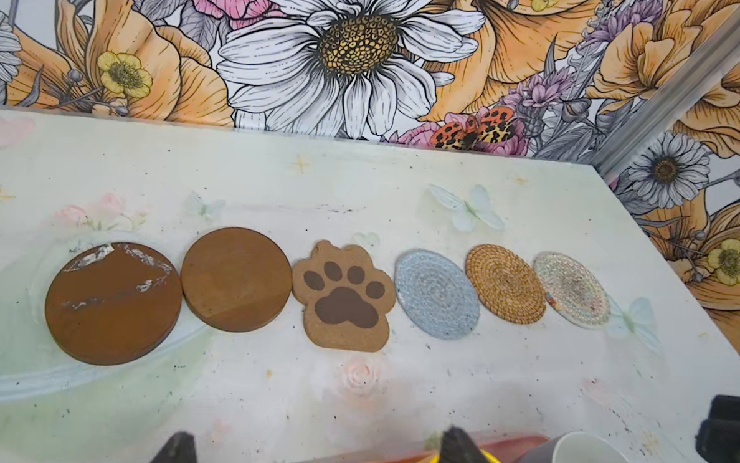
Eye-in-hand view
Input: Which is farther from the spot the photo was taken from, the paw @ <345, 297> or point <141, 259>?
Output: The paw @ <345, 297>.
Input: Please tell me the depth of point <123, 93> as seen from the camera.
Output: 48.8 centimetres.
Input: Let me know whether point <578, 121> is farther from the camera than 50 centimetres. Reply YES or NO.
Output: YES.
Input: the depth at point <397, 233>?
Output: 54.2 centimetres.
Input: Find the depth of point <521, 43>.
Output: 61.2 centimetres.
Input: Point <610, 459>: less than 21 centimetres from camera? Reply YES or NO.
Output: NO.
